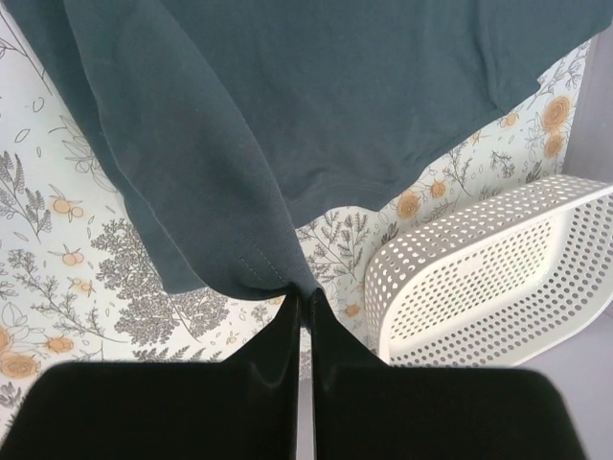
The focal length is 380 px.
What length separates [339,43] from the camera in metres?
0.296

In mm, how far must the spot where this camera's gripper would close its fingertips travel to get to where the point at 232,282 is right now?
43

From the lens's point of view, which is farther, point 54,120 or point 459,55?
point 459,55

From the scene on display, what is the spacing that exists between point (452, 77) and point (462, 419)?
37.5 centimetres

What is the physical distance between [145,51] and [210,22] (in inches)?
3.10

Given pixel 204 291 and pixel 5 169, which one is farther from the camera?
pixel 204 291

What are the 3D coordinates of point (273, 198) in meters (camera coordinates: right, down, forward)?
(-0.015, -0.016, 0.169)

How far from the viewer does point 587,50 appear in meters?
0.393

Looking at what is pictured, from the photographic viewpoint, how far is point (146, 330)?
1.198ft

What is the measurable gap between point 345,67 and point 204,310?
0.263 metres

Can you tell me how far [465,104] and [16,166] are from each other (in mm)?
378

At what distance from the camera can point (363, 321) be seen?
0.478m

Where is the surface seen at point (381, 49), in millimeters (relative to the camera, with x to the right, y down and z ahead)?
(62, -154, 311)

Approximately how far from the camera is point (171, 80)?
0.628 ft

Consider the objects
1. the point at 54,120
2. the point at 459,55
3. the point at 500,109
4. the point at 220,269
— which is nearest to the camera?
the point at 220,269

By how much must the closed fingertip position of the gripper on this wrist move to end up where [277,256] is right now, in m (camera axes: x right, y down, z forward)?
(-0.011, -0.010, 0.014)

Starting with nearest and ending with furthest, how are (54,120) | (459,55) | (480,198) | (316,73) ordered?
(54,120) < (316,73) < (459,55) < (480,198)

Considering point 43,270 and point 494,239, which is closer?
point 43,270

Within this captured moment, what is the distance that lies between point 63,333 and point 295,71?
0.998 feet

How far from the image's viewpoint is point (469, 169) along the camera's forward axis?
413mm

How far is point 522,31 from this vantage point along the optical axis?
13.59 inches

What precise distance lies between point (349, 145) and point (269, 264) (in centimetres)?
21.0

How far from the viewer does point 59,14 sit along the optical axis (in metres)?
0.219

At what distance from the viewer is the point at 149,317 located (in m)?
0.360

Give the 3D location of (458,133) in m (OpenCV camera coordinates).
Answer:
(0.153, -0.101, 0.377)

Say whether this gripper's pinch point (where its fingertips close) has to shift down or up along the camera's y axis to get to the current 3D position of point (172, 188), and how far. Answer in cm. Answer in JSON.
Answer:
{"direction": "up", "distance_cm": 4.3}

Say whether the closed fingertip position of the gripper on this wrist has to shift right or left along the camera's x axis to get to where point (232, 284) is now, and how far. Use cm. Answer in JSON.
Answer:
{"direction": "left", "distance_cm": 3.3}
